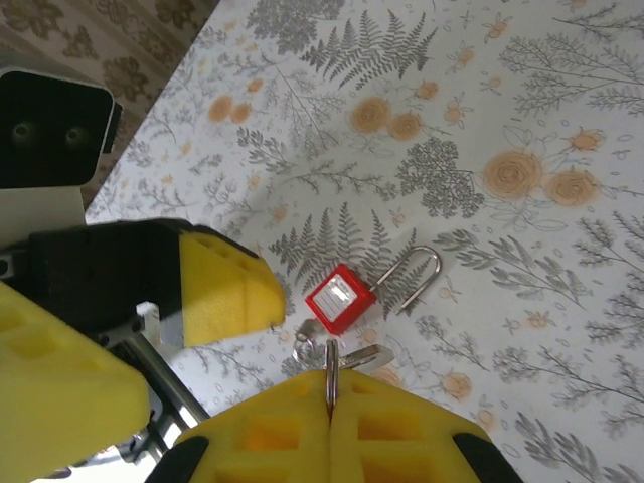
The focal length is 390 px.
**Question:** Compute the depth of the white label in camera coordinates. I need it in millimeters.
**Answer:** 314

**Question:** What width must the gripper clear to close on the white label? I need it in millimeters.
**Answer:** 29

